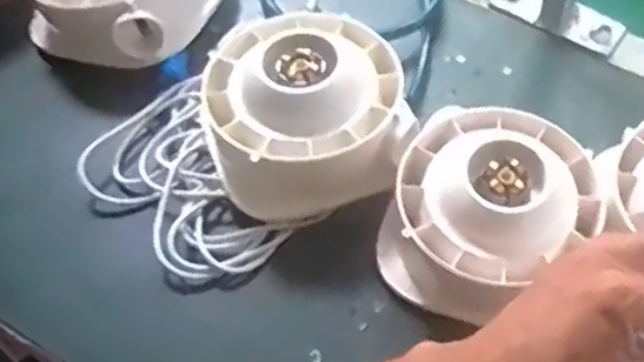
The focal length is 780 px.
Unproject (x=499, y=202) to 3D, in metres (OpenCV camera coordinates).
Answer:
(0.107, 0.013, 0.456)

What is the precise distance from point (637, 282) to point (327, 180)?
9.63 inches

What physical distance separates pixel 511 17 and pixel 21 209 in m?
0.398

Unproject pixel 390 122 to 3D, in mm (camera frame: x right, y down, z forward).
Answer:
(45, -38, 503)

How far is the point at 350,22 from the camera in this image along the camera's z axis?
561 millimetres

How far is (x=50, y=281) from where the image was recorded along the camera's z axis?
1.818 feet

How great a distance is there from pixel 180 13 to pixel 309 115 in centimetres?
17.9

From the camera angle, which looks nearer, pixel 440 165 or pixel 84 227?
pixel 440 165

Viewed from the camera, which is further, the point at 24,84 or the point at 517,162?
the point at 24,84

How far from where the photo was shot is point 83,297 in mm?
548

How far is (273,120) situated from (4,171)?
218mm

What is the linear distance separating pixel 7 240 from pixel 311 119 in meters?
0.234

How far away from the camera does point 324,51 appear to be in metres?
0.524

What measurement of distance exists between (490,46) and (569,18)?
0.222ft

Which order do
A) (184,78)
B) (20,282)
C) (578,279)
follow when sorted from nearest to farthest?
(578,279) → (20,282) → (184,78)

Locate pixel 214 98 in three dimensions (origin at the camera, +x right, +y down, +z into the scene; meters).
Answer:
(-0.068, -0.054, 0.524)

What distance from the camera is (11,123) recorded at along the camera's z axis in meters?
0.633

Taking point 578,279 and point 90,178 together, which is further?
point 90,178

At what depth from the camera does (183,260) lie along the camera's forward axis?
531mm

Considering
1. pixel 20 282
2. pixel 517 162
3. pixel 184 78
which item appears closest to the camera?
pixel 517 162

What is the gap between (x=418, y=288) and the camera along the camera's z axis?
48.5 centimetres

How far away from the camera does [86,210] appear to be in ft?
1.883

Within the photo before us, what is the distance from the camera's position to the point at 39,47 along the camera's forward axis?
65.1 centimetres
